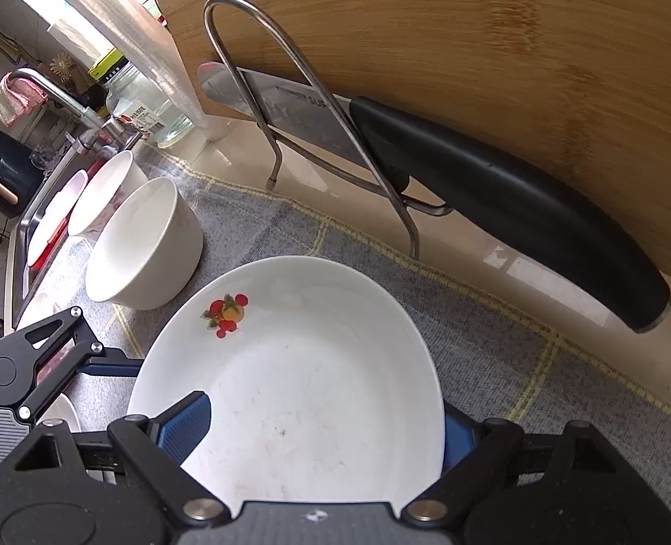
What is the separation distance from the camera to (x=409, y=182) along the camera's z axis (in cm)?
17.1

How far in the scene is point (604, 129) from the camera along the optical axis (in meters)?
0.084

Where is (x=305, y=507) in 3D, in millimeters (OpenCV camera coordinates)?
(-4, 37, 52)

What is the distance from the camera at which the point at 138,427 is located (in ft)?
0.292

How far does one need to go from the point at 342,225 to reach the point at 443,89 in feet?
0.381

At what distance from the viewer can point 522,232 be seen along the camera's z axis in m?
0.108

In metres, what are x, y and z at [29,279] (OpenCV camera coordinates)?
(-0.610, -0.004, 0.582)

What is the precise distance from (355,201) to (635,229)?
16.4cm

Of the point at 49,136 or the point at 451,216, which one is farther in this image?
the point at 49,136

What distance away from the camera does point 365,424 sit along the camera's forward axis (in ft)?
0.520

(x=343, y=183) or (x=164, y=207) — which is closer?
(x=343, y=183)

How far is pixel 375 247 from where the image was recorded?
20.5 cm

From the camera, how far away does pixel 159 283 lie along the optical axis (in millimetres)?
238

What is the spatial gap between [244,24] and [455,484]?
21.4 centimetres

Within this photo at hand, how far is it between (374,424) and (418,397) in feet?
0.105

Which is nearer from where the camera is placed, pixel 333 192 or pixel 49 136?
pixel 333 192

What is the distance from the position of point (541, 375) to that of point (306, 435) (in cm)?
11.2

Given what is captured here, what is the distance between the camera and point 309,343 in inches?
7.57

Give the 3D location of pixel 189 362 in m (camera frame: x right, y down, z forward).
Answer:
(-0.087, 0.052, 0.209)

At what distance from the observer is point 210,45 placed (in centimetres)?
20.6

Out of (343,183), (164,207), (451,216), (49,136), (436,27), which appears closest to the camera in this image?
(436,27)

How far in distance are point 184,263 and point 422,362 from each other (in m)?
0.183

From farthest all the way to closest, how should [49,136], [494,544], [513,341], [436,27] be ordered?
1. [49,136]
2. [513,341]
3. [436,27]
4. [494,544]
